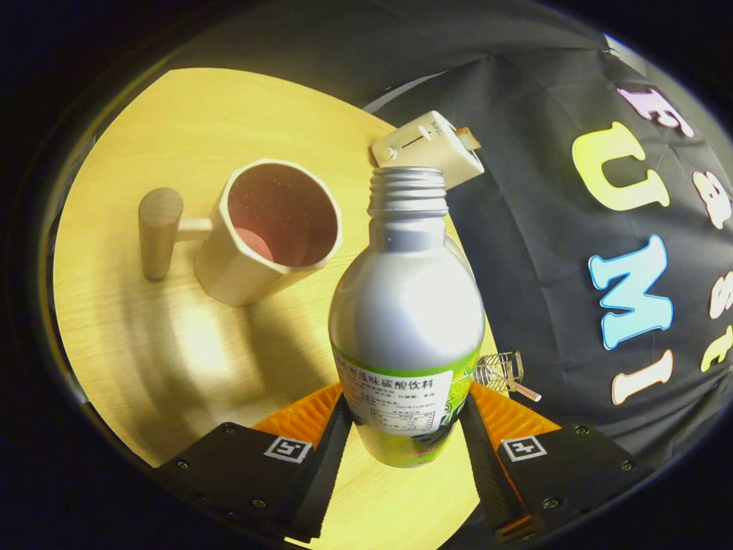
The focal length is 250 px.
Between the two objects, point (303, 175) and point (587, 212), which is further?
point (587, 212)

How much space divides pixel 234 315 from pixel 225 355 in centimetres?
4.2

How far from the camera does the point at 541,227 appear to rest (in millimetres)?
562

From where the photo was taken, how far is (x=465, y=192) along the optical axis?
693mm

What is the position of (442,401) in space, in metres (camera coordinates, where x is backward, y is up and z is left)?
(-0.088, -0.060, -0.030)

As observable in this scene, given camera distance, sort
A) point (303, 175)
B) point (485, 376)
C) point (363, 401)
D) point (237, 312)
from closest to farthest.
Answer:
point (363, 401) < point (303, 175) < point (237, 312) < point (485, 376)

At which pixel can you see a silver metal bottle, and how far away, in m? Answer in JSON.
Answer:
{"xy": [406, 305], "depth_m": 0.077}

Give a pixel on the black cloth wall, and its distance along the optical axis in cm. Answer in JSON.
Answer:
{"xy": [560, 267], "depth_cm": 53.7}

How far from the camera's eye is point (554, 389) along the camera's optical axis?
54.0 cm

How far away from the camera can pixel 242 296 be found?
0.604ft

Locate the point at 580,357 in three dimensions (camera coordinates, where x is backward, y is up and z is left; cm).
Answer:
(-49.4, -28.0, -61.7)

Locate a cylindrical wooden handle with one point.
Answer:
[159, 229]

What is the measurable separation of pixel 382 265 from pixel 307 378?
0.604ft

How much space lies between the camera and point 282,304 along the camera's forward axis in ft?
0.785

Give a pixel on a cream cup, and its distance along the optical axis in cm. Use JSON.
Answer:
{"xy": [270, 229], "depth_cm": 22.4}

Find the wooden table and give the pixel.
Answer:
(140, 336)

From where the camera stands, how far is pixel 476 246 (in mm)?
690

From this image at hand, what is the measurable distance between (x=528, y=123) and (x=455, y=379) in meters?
0.872

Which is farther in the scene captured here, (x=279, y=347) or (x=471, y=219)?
(x=471, y=219)

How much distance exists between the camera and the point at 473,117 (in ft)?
2.077

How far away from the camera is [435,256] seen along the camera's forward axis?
3.34 inches

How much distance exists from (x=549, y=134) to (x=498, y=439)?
2.824 ft
